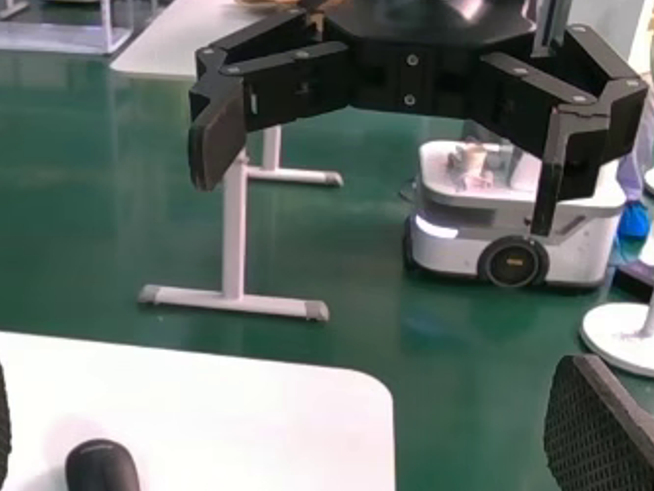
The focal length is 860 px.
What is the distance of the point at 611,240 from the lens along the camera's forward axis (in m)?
1.932

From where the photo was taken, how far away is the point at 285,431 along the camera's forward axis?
2.419 ft

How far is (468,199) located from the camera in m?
1.830

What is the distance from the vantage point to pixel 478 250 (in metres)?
1.917

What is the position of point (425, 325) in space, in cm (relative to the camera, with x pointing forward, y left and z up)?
(186.2, -20.6, -17.4)

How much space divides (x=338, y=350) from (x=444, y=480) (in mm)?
395

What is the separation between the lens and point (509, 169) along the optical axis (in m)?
1.888

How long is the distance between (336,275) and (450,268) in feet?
0.846

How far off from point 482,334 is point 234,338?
1.718 feet

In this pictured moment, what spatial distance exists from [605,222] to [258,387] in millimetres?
1293

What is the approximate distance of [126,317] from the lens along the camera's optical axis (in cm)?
193.0

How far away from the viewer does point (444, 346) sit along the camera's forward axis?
1.791 meters

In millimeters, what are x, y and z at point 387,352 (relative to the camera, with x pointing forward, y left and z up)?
(1759, -120, -221)

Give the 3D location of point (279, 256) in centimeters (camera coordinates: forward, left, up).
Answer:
(207.0, 11.8, -2.9)

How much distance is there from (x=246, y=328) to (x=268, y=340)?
0.062m

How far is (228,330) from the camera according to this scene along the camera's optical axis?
69.98 inches

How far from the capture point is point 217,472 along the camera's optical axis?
2.246 feet
